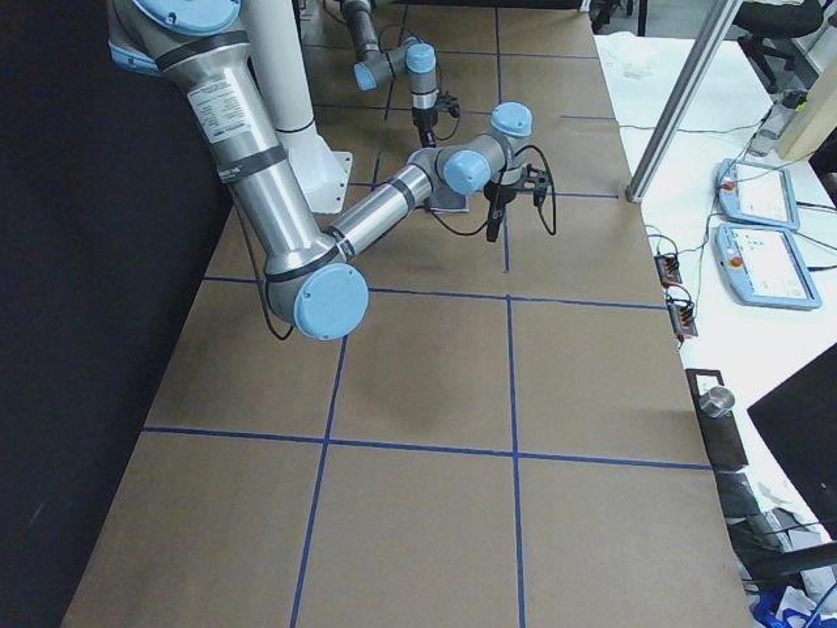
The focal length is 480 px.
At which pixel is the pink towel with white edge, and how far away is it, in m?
(442, 198), 1.428 m
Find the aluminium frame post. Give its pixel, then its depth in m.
(641, 179), 1.378 m
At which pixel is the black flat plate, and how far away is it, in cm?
(723, 446), 105.4 cm
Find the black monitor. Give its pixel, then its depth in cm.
(799, 415), 87.8 cm
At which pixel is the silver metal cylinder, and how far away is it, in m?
(719, 401), 1.094 m
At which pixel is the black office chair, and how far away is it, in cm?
(767, 29), 304.2 cm
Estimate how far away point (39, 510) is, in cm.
89.1
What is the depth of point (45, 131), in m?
0.793
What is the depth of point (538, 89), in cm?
178.3
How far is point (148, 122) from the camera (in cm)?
109.9
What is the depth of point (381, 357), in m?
1.136
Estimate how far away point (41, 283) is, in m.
0.822
